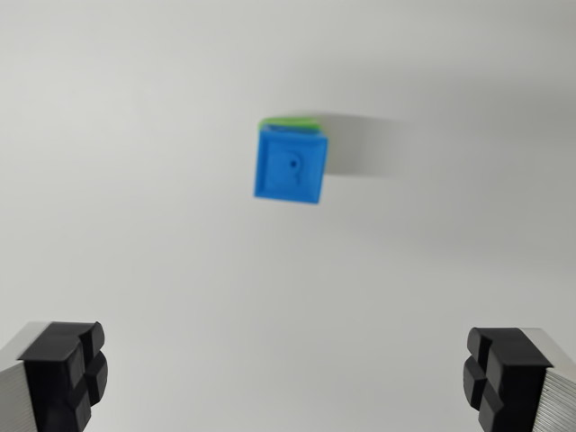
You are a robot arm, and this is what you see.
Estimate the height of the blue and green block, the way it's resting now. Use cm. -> About 10.3 centimeters
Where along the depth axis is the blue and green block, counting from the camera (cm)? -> About 35.6 centimeters
